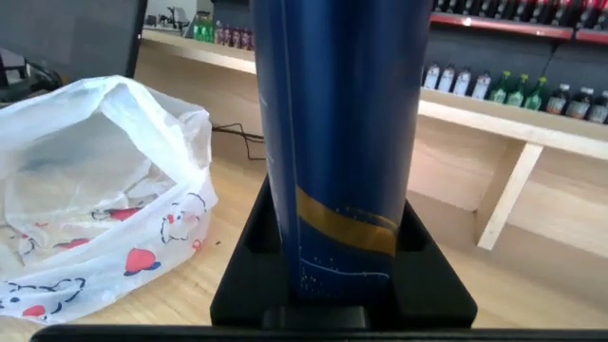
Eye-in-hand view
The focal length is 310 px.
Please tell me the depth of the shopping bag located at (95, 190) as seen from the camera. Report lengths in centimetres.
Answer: 43.5 centimetres
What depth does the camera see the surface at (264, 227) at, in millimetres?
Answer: 89 millimetres
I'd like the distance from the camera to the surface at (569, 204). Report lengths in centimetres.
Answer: 46.6 centimetres
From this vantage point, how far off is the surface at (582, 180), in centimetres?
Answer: 44.8 centimetres
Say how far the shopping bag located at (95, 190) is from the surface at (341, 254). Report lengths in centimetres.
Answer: 47.7 centimetres
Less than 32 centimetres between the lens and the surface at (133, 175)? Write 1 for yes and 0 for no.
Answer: 0
